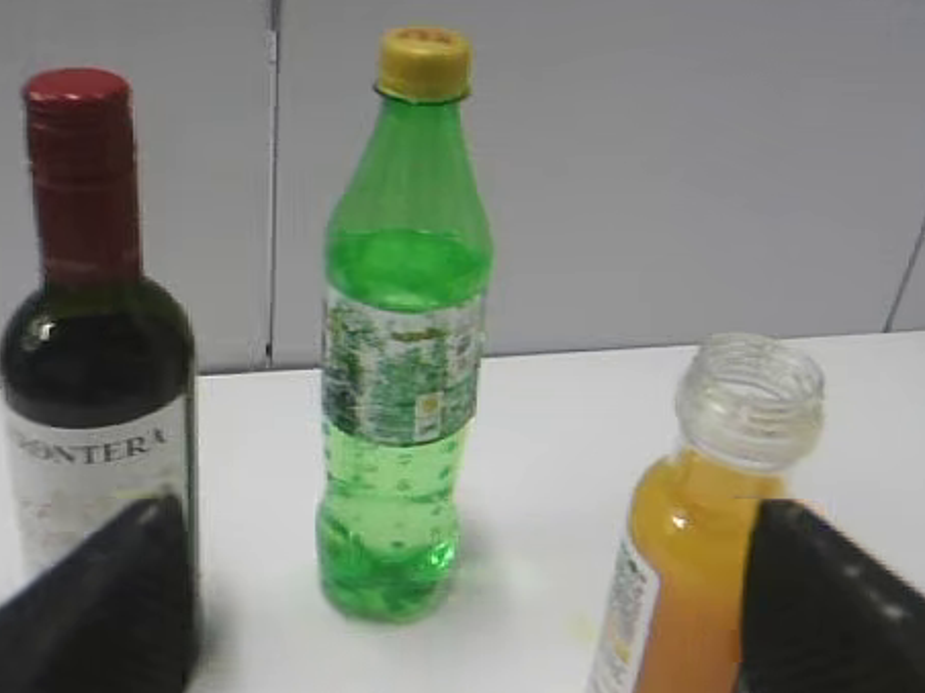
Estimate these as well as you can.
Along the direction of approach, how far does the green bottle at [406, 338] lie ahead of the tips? Around 232 millimeters forward.
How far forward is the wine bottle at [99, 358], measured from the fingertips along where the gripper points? 196 millimeters ahead.
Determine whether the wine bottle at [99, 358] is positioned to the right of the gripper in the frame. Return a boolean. false
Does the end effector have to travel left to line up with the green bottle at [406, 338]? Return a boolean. true
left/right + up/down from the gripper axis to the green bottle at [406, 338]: Go 19 millimeters left and 64 millimeters down.
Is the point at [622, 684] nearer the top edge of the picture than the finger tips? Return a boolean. False.
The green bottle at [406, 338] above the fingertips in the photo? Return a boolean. True.
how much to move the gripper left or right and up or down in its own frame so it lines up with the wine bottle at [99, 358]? The gripper should go 116 millimeters left and 57 millimeters down.
